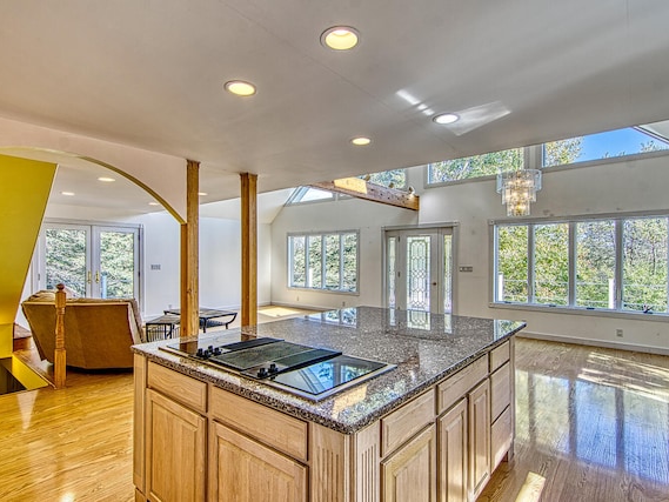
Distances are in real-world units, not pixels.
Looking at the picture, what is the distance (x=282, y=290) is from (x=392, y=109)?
7.93 m

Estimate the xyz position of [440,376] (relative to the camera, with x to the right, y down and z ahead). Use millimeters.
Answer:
(423, 504, 1481)

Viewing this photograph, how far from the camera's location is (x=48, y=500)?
2040mm

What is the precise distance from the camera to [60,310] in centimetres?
377

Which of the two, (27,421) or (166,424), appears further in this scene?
(27,421)

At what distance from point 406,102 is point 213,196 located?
13.6ft

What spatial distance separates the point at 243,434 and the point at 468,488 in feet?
3.83

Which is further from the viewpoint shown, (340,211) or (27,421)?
(340,211)

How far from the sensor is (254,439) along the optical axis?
134cm

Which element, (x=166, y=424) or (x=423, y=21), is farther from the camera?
(x=166, y=424)

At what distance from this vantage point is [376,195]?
21.0 feet

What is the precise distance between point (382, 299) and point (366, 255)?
1033 millimetres

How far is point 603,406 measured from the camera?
3336mm

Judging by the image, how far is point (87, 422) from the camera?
2.98 meters

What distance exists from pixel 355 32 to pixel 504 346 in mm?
1959

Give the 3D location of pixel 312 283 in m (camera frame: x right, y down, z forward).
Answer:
(-0.56, 0.83, 9.29)

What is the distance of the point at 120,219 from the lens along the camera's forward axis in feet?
24.6

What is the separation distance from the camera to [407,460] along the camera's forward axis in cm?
133

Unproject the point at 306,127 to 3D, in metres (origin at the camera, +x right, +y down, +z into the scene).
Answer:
(-0.21, -0.90, 2.69)

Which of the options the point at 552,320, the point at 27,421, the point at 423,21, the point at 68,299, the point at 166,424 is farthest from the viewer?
the point at 552,320

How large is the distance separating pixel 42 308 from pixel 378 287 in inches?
228

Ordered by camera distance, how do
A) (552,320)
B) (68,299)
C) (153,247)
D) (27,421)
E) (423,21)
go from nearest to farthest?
(423,21) → (27,421) → (68,299) → (552,320) → (153,247)

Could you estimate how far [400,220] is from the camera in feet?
25.3
